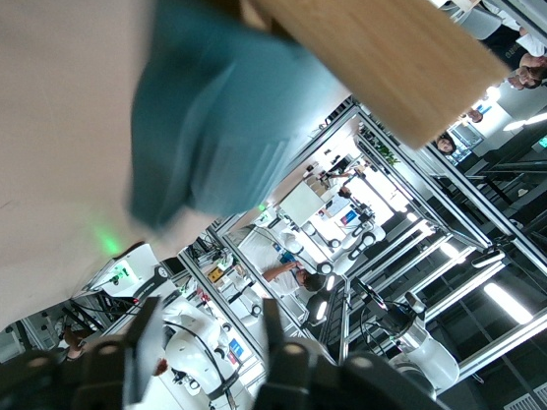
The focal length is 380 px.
**How much should the claw move across and up or down to aim at the cup? Answer in millimetres. Answer in a sentence.**
Depth aside, aligning with the cup needs a move of 7 mm right and 88 mm up.

**to point at the rack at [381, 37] how must the gripper move in left right and up down
Answer in millimetres. Answer in a sentence.**
To line the gripper up with the rack, it should move 40 mm right and 100 mm up.

